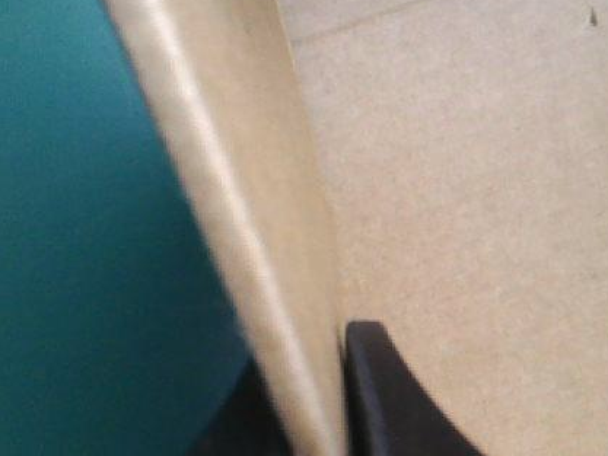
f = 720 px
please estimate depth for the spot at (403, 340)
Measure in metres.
0.194 m.
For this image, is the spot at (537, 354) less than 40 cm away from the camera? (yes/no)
Yes.
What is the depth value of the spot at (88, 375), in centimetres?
24.2 cm.
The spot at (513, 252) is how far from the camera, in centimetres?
19.5 cm.
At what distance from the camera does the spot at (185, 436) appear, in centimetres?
24.8 cm.
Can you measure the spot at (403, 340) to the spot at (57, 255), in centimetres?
11.5 cm.
